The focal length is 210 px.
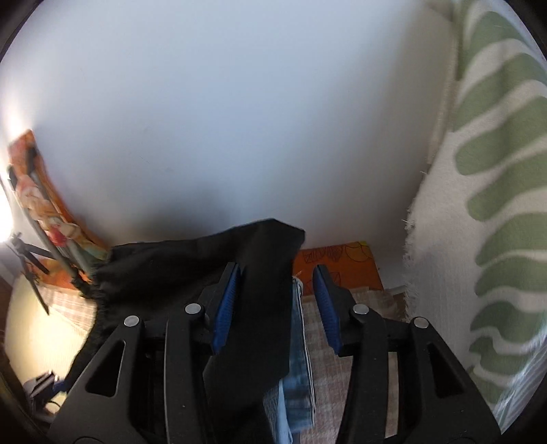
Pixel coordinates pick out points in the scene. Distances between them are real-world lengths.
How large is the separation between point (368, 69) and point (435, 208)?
5.77 inches

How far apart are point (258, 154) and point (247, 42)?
10.4 centimetres

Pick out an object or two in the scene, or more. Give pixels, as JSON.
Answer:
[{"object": "black pants", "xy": [246, 283]}, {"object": "green-and-white patterned pillow", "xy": [485, 205]}]

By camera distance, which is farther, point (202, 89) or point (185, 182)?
point (185, 182)

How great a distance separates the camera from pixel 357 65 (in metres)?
0.130

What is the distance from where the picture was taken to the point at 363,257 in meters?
0.335

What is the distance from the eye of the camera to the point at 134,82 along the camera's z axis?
12.2 cm

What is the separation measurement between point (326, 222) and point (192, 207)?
0.167m

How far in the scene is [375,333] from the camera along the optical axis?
5.6cm

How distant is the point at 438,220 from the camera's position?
0.520 feet

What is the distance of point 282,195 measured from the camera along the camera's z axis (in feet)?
0.755

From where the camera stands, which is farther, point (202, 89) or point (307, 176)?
point (307, 176)

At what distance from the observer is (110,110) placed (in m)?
0.134

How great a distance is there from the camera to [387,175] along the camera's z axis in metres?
0.215

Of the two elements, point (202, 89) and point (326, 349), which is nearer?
point (202, 89)

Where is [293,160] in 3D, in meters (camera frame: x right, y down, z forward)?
(0.019, -0.055, 0.198)

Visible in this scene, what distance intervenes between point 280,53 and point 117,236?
0.320 metres

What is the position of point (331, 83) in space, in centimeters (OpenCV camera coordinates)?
(4.7, -11.0, 14.3)
